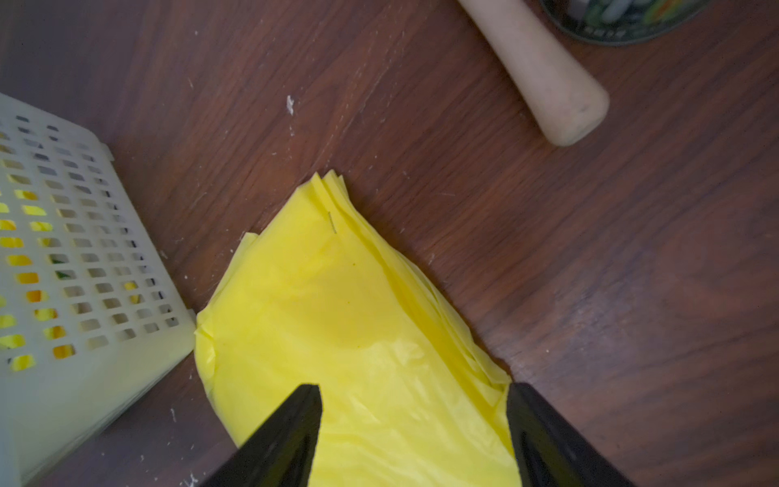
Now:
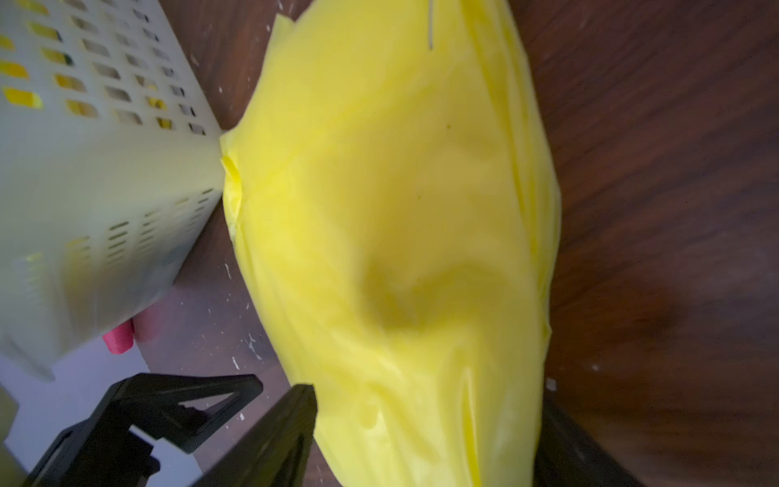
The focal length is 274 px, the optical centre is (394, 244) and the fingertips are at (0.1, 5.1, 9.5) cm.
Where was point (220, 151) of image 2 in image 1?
[195, 327]
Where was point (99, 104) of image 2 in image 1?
[89, 337]
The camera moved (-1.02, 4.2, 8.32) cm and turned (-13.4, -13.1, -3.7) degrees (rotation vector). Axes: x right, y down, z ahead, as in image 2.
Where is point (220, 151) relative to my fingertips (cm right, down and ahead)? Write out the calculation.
In image 1: (195, 327)
Lens distortion: small, but non-square pixels can throw off triangulation
Depth ≈ 15.8 cm
Right of the camera ≈ -10.1 cm
Down from the camera ≈ -5.0 cm
From the fingertips = (right, down, depth) - fingertips = (-10.1, -5.0, 15.8) - (0.1, 5.1, 9.5) = (-10.2, -10.1, 6.3) cm
Would the fingertips close on that exact spot? no
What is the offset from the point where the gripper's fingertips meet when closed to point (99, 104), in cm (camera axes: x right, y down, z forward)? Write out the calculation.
In image 1: (89, 337)
Lens distortion: small, but non-square pixels can throw off triangulation
Depth ≈ 11.3 cm
Right of the camera ≈ -12.2 cm
Down from the camera ≈ -5.4 cm
From the fingertips = (right, down, depth) - fingertips = (-12.2, -5.4, 11.3) - (0.1, 5.1, 9.5) = (-12.3, -10.5, 1.8) cm
Would the fingertips close on that exact spot? no
